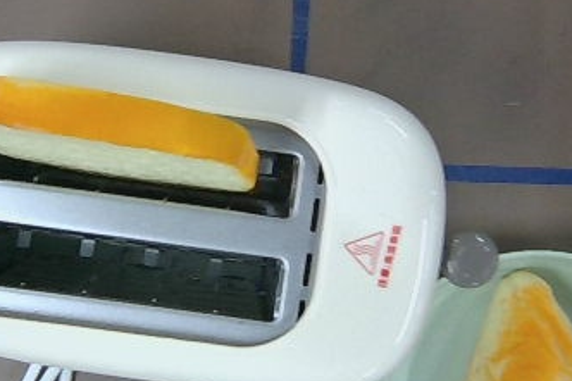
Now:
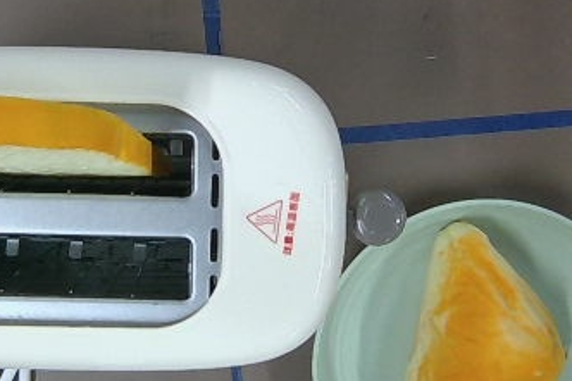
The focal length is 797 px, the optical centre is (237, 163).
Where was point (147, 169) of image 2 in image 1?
[250, 186]
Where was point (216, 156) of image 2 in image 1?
[321, 180]
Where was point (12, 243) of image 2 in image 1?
[88, 244]
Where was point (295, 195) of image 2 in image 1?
[397, 228]
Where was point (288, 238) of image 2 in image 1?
[384, 271]
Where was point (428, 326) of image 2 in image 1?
[482, 373]
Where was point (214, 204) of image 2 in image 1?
[313, 228]
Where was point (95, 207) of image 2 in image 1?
[193, 218]
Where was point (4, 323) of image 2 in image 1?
[86, 325]
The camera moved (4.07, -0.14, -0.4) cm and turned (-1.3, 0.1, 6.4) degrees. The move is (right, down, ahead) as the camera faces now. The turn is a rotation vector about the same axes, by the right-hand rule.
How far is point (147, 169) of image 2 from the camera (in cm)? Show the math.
Same point in image 1: (250, 186)
Lens distortion: small
Without the rotation = (250, 186) rotated by (1.3, -0.1, -6.4) degrees = (250, 166)
Shift in x = 250 − 147 = 103 px
Pixels from centre = 250 − 237 = 13 px
Depth = (focal length × move right − pixels from centre × move ahead) ÷ shift = (797 × 4.07 − 13 × (-0.4)) ÷ 103 = (3243.79 − (-5.2)) ÷ 103 = 3248.99 ÷ 103 = 31.5 cm
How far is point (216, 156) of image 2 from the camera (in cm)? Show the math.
Same point in image 1: (321, 180)
Lens distortion: small
Without the rotation = (321, 180) rotated by (1.3, -0.1, -6.4) degrees = (320, 153)
Shift in x = 320 − 216 = 104 px
Pixels from centre = 320 − 237 = 83 px
Depth = (focal length × move right − pixels from centre × move ahead) ÷ shift = (797 × 4.07 − 83 × (-0.4)) ÷ 104 = (3243.79 − (-33.2)) ÷ 104 = 3276.99 ÷ 104 = 31.5 cm
